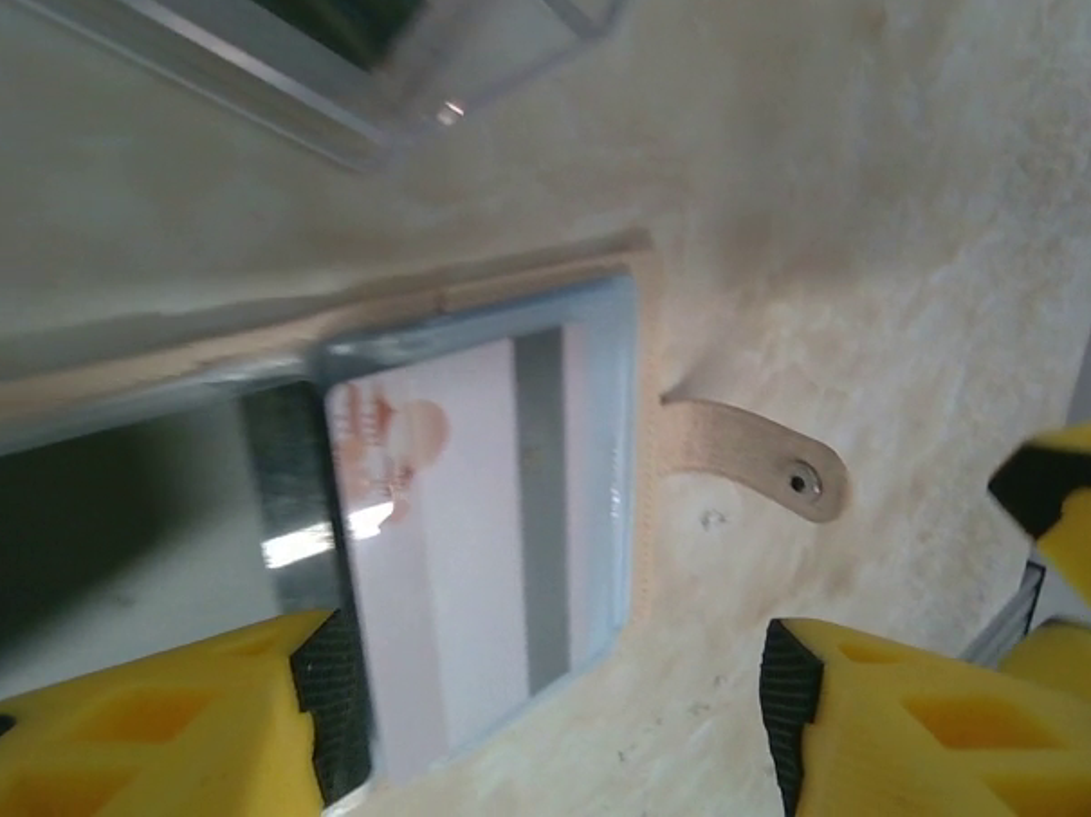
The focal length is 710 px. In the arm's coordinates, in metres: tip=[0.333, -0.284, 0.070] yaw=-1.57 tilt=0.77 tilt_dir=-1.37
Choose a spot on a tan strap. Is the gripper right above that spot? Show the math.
Tan strap: at (731, 442)
Where the gripper would land: (382, 527)
Error right in the picture ≈ 0.099 m
Error up in the picture ≈ -0.009 m (as if seen from straight overhead; perspective puts the point's pixel above the landing spot)
Picture right, in the arm's axes = (cos(yaw), sin(yaw)) = (cos(-1.57), sin(-1.57)) = (0.001, -1.000)
Picture up, in the arm's axes = (-sin(yaw), cos(yaw)) = (1.000, 0.001)
Move = error right · picture right + error up · picture up = 0.099 · (0.001, -1.000) + (-0.009) · (1.000, 0.001) = (-0.009, -0.099) m
Target = tip + move = (0.333, -0.284) + (-0.009, -0.099) = (0.324, -0.383) m
Length of the move = √((-0.009)² + (-0.099)²) = 0.099 m
Lined up (within 0.02 m)? 0.099 ≥ 0.02, so no
